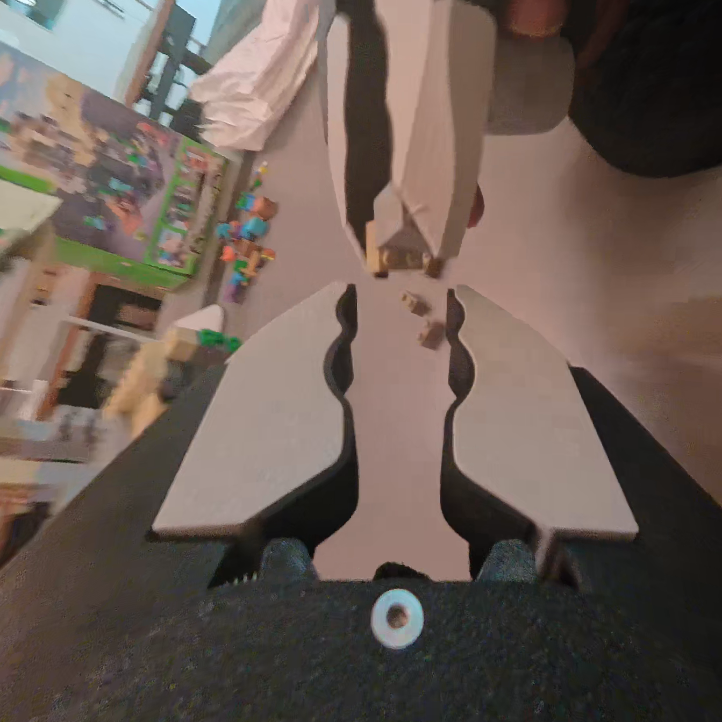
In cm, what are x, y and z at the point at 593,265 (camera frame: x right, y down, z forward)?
(10.3, -4.3, 17.7)

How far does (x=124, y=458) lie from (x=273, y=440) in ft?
0.078

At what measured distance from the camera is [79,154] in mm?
514

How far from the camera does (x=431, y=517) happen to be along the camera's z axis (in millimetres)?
214

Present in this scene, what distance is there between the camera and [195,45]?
4.664m

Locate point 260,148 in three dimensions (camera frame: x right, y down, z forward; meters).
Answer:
(-0.114, -0.252, 0.497)

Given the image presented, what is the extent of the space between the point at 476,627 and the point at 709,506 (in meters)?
0.043

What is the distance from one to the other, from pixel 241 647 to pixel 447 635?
0.073 ft

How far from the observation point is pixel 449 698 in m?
0.046

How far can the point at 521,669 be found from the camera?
47 millimetres

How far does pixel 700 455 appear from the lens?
0.137 m

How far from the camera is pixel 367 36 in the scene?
131mm

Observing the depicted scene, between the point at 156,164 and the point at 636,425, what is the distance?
2.073ft

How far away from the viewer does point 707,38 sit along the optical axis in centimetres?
13.9

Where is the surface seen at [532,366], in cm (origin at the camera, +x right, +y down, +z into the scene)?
(3.8, 0.1, 9.1)

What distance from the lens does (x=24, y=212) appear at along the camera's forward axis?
39.7cm
